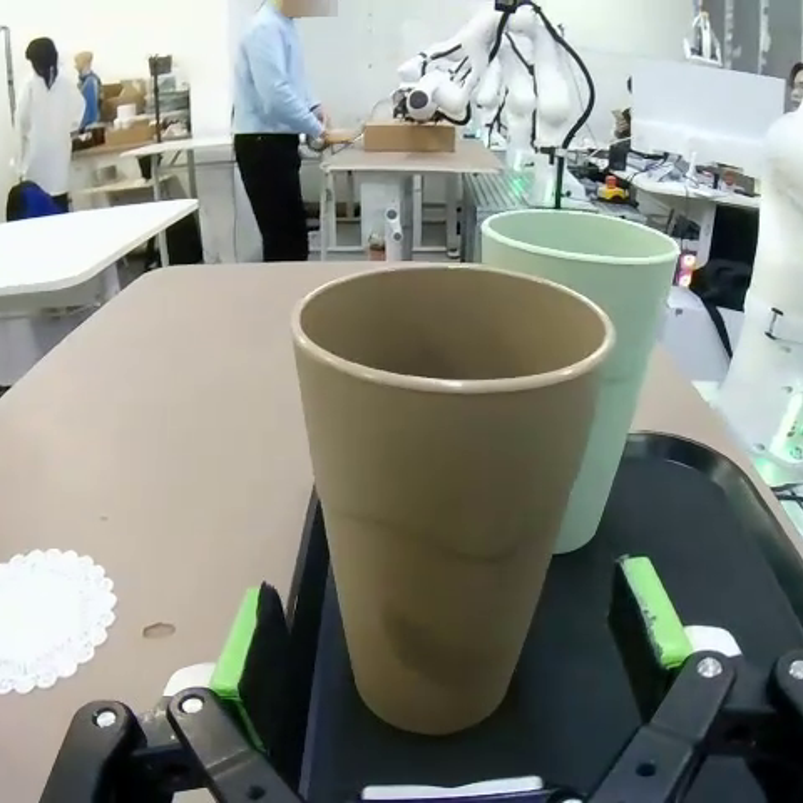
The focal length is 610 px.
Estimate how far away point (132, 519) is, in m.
0.321
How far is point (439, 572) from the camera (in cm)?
15.6
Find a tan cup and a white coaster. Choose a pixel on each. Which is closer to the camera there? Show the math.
Tan cup: at (435, 347), depth ≈ 20.2 cm
White coaster: at (34, 618), depth ≈ 25.0 cm
Depths: 20.2 < 25.0
Closer: tan cup
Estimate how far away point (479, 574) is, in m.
0.158
